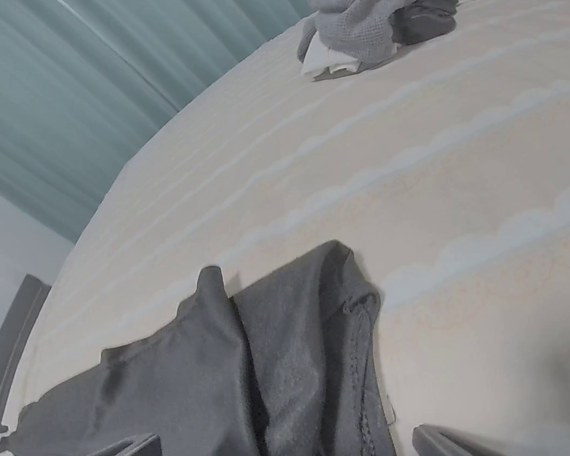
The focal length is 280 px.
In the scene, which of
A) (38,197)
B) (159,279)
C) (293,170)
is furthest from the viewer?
(38,197)

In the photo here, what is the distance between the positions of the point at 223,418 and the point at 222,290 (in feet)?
0.245

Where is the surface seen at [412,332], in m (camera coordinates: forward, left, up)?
(0.096, -0.050, -0.038)

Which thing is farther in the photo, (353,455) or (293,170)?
(293,170)

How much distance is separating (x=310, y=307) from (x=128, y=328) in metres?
0.220

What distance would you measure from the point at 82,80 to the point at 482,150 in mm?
1987

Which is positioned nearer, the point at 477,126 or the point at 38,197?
the point at 477,126

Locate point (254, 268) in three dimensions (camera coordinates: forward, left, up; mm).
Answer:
(177, 19, -25)

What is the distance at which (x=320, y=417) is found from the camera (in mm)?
88

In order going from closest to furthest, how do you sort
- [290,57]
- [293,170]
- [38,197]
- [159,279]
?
[293,170] → [159,279] → [290,57] → [38,197]

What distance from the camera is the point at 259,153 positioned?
29.4cm

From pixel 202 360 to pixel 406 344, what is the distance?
0.357 feet

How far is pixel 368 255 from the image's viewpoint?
132mm

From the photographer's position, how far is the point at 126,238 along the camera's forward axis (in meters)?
0.453

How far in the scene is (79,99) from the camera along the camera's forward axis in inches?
57.44

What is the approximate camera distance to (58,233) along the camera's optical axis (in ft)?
6.986

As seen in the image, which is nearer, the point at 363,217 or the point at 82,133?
the point at 363,217

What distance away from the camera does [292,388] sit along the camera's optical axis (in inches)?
3.90

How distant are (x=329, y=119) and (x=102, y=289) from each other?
1.297 ft

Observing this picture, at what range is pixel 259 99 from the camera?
0.454 metres

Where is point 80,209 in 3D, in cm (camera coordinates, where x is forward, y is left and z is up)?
(202.1, 166.1, 23.1)

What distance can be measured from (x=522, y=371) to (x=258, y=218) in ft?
0.602

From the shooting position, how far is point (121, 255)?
0.414m
